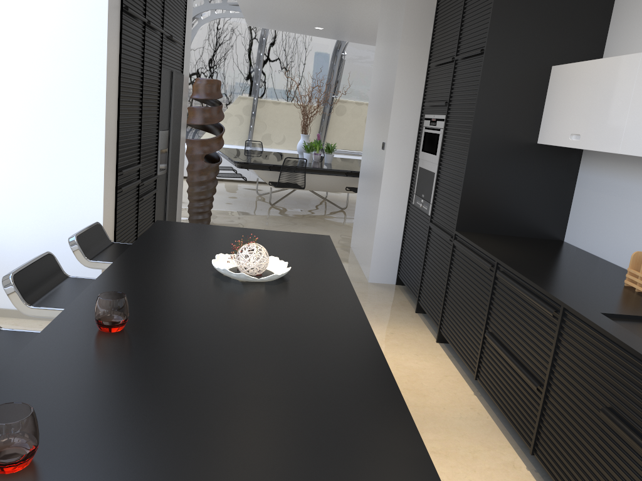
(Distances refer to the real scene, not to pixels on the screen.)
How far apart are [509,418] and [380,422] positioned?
1.87m

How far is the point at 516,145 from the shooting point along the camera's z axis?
3.83 m

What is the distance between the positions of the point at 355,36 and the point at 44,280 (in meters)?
8.23

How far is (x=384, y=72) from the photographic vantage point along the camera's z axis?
565 centimetres

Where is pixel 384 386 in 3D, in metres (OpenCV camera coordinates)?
(0.17, 0.39, 1.50)

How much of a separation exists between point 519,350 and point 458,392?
66cm

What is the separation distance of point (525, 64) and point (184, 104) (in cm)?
374

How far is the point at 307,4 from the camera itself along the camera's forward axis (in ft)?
23.3

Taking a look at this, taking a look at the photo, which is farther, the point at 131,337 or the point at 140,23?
the point at 140,23

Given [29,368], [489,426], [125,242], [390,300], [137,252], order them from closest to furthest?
[29,368] < [137,252] < [489,426] < [125,242] < [390,300]

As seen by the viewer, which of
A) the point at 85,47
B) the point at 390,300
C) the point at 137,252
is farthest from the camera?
the point at 390,300

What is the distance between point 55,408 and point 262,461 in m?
0.48

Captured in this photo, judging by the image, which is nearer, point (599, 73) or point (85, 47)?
point (599, 73)

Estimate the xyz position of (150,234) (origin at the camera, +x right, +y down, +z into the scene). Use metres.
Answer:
(-0.88, -0.03, 2.85)

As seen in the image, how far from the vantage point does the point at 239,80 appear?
36.7ft

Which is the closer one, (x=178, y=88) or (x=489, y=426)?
(x=489, y=426)

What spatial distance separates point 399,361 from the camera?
3726mm

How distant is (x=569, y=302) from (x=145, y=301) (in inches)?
71.3

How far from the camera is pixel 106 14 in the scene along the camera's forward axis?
3354 mm

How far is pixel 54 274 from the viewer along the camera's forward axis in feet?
7.69

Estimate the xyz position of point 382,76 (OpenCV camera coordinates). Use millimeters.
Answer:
(635, -1710, 5778)

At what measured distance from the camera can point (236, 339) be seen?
1.69 meters

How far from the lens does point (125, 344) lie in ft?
5.17
